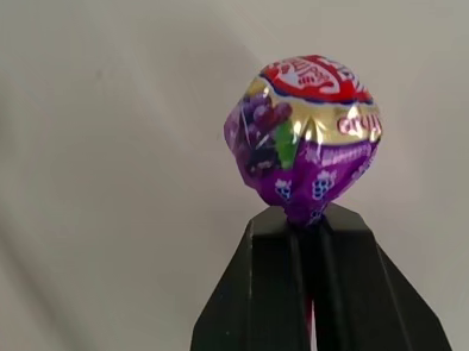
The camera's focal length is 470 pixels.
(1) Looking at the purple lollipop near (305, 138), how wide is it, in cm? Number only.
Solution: 2.8
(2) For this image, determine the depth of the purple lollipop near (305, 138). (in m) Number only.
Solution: 0.077
